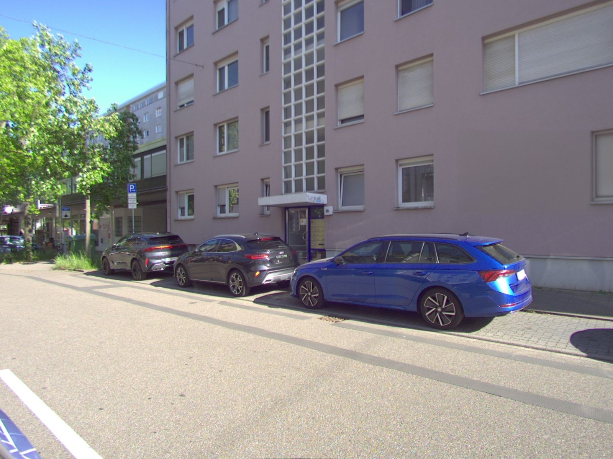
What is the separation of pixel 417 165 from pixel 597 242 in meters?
4.67

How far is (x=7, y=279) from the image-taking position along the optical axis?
1391 cm

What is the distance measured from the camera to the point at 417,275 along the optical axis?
6.27 meters

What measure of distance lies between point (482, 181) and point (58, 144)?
18.0m

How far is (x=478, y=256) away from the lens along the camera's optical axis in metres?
5.82

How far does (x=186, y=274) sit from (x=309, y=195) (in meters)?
4.44

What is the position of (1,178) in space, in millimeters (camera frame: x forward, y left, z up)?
(22713, 18383, 3019)

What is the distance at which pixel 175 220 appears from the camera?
1962 centimetres

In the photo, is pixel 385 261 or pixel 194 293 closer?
pixel 385 261

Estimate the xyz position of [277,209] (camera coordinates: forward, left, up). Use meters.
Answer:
(14.58, 1.09, 0.74)

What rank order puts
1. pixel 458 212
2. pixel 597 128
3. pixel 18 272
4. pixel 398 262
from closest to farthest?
1. pixel 398 262
2. pixel 597 128
3. pixel 458 212
4. pixel 18 272

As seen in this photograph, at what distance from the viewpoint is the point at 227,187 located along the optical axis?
55.4 feet

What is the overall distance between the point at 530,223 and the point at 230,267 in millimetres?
7251

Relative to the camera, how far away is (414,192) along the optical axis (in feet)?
43.9

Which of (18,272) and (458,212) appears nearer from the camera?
(458,212)

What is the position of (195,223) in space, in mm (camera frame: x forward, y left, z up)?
(18250, 5342, 294)

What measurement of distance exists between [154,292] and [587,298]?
10202 millimetres

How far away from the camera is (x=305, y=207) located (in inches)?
547

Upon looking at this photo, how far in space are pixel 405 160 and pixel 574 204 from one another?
172 inches

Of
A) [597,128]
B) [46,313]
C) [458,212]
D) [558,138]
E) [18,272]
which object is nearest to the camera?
[46,313]

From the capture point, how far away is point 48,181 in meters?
17.9

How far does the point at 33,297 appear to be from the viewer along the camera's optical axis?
9.66 meters

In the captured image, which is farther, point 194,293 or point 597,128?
point 194,293
